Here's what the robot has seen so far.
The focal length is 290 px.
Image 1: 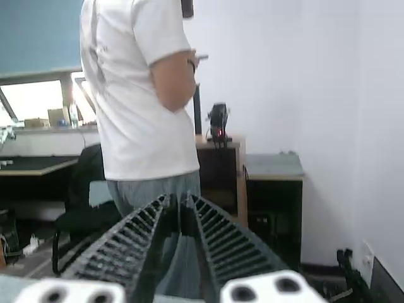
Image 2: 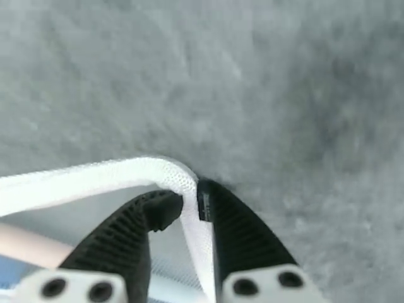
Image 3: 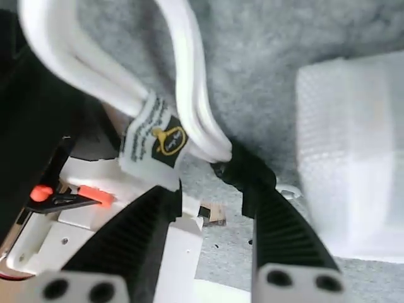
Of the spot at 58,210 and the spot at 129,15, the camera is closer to the spot at 129,15.
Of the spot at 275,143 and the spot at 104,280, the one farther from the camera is the spot at 275,143.
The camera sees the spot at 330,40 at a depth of 7 centimeters.
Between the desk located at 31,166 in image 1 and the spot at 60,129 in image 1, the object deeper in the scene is the spot at 60,129 in image 1.
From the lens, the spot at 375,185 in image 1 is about 135 centimeters away.
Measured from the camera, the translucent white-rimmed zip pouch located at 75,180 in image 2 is 11 centimeters away.
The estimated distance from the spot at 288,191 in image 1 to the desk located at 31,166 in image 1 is 155 centimeters.
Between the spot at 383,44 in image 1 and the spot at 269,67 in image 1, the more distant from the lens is the spot at 269,67 in image 1.
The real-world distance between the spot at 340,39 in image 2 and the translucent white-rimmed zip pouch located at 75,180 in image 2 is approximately 10 centimeters.
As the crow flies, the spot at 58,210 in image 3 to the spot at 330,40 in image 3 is 16 centimeters.
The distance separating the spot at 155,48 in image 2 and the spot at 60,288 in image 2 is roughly 7 centimeters.
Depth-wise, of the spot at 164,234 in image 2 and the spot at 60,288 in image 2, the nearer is the spot at 60,288 in image 2.
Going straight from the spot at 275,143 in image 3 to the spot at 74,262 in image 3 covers 8 centimeters.
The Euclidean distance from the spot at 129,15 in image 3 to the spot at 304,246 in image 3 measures 8 centimeters.
